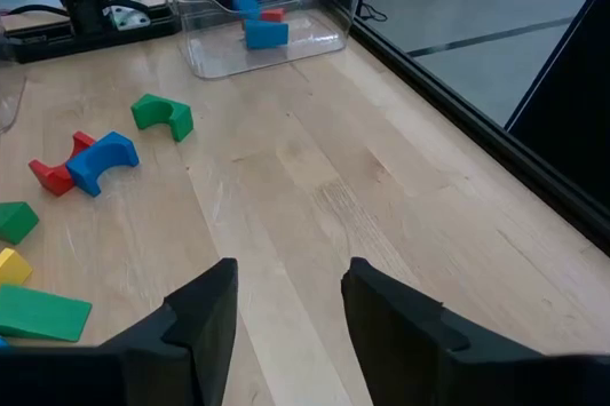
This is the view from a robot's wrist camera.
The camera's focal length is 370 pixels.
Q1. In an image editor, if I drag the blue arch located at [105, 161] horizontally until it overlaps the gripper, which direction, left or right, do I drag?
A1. right

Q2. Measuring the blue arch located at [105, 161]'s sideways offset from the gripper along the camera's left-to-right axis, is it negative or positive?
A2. negative

